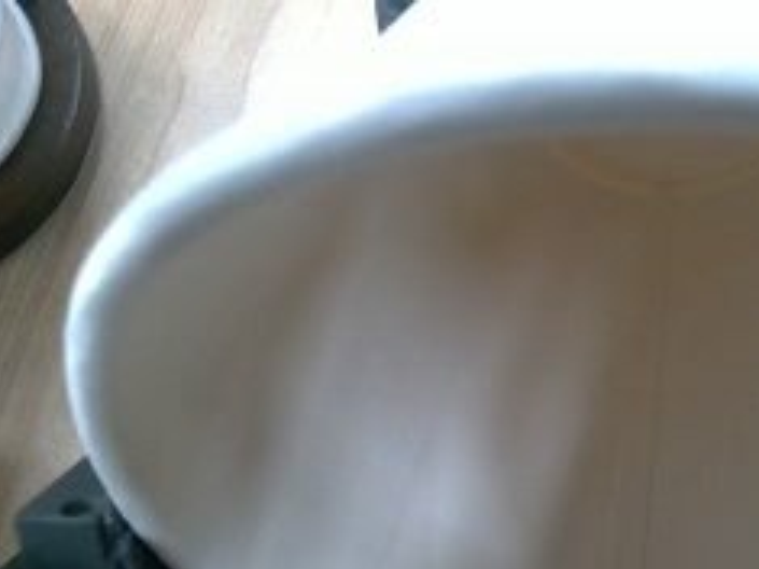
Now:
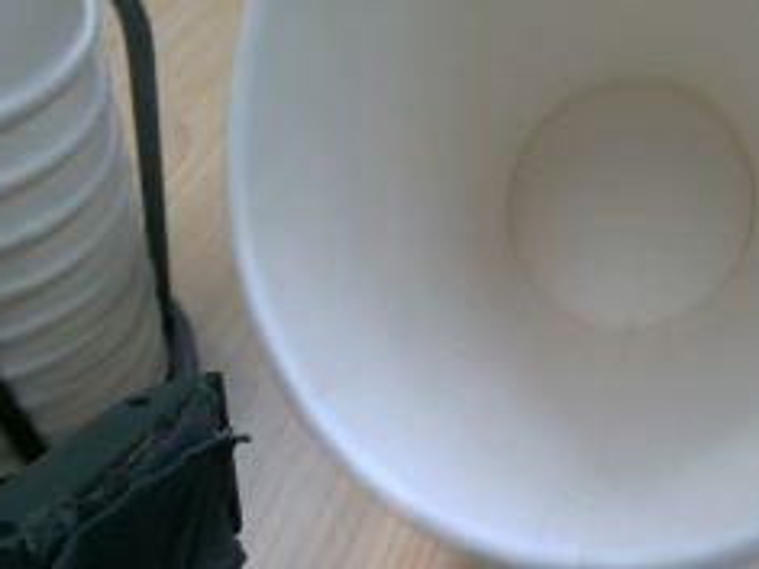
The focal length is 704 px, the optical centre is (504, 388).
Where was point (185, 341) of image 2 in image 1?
[58, 9]
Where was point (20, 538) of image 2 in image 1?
on the gripper
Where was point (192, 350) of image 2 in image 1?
[74, 34]
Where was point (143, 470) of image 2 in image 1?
on the gripper
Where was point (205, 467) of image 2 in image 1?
on the gripper
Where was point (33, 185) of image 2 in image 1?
out of view
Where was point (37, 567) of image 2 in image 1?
on the gripper
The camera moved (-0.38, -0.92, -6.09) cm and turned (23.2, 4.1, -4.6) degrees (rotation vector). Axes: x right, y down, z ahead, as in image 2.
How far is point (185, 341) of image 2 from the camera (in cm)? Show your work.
In image 1: (58, 9)
Lens distortion: small
Corrected for the turn = (58, 9) rotated by (-23.2, -4.1, 4.6) degrees = (66, 284)
Parallax in x = 66 - 185 = -119 px
Pixels from centre = 66 - 504 = -438 px
Depth = (focal length * move right - pixels from centre * move ahead) / parallax = (704 * (-0.38) - (-438) * (-6.09)) / (-119) = (-267.52 - 2667.42) / (-119) = -2934.94 / (-119) = 24.7 cm
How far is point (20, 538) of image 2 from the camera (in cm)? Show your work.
In image 1: it moves with the camera, so can't triangulate
Depth: about 5.7 cm
